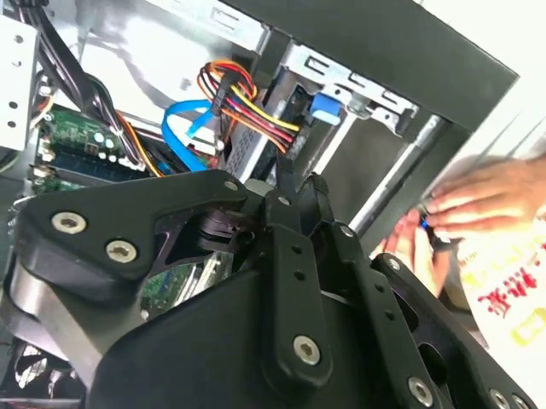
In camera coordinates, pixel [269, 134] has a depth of 191mm.
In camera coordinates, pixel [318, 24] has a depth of 146mm.
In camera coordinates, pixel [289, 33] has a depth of 146mm.
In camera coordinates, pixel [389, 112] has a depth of 191mm.
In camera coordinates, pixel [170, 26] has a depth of 285mm.
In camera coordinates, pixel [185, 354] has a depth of 60mm.
